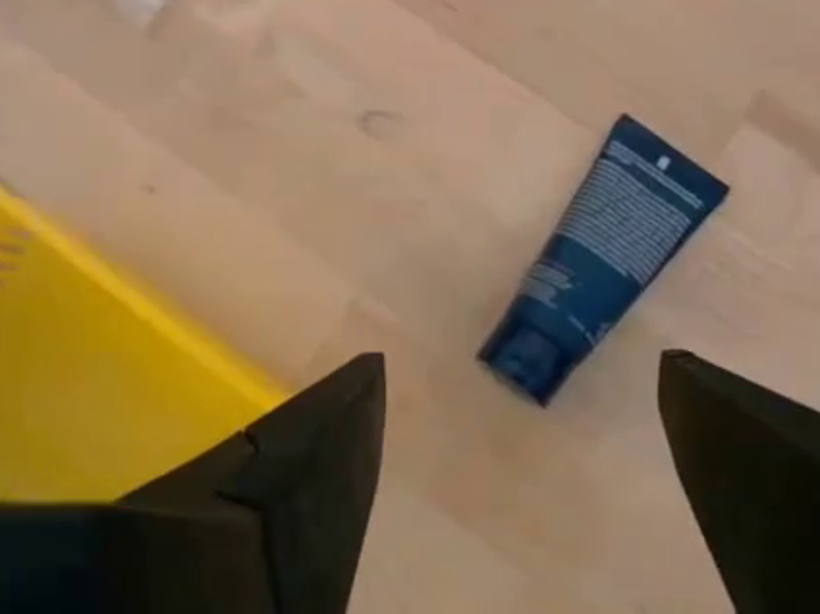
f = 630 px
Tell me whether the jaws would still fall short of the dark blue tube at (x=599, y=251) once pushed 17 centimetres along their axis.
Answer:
no
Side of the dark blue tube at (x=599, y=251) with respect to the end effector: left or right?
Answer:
right
